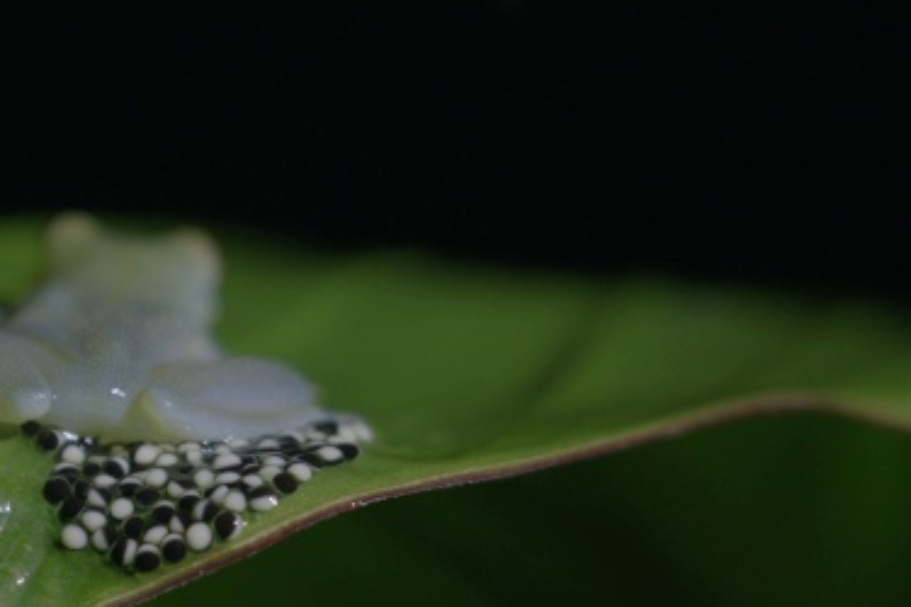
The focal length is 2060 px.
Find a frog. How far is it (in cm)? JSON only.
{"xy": [110, 348], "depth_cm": 11.7}
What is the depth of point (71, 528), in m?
0.098
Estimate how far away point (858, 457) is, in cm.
10.0
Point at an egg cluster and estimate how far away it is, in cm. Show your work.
Location: (180, 486)
Edge pixels: (47, 501), (372, 435)
Apparent size = sqrt((372 - 47)^2 + (501 - 435)^2) = 332 px
Real size: about 1.6 cm
Distance from the camera = focal length * real size / apparent size = 2060 * 1.6 / 332 = 9.9 cm
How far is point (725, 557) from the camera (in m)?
0.103
